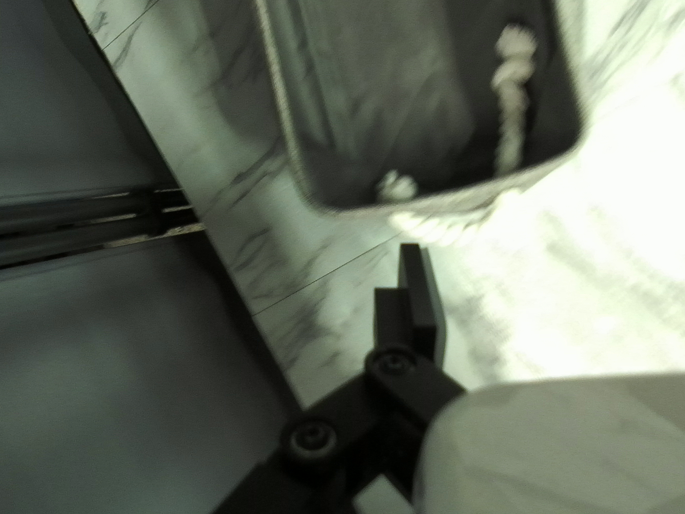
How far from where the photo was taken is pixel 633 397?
7.2 cm

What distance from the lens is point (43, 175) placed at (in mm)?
437

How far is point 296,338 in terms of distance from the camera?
1.705ft

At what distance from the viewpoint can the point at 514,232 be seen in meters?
0.439

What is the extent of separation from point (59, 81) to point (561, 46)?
1.522ft

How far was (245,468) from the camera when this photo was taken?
467 mm

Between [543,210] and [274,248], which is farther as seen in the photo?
[274,248]

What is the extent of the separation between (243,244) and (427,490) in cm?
46.7

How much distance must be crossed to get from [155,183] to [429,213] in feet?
1.049

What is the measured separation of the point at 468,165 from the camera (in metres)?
0.437

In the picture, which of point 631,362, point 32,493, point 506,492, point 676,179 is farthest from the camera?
point 631,362

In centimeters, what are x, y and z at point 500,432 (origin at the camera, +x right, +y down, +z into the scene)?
(2.2, 2.4, 6.9)

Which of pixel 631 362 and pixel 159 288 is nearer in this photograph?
pixel 631 362

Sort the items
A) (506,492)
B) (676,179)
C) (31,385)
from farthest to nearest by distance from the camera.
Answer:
(676,179)
(31,385)
(506,492)

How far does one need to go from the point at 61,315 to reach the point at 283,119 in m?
0.225

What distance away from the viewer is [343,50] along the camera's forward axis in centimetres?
45.4

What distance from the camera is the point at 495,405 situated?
0.239ft

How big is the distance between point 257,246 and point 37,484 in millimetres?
269

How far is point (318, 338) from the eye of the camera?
512mm

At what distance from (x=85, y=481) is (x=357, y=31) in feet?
1.333

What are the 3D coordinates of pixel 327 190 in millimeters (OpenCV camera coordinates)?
(-11, -49, 378)

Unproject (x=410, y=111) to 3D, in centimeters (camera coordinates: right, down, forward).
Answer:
(5.9, -12.6, 44.6)

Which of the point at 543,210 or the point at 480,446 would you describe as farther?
the point at 543,210
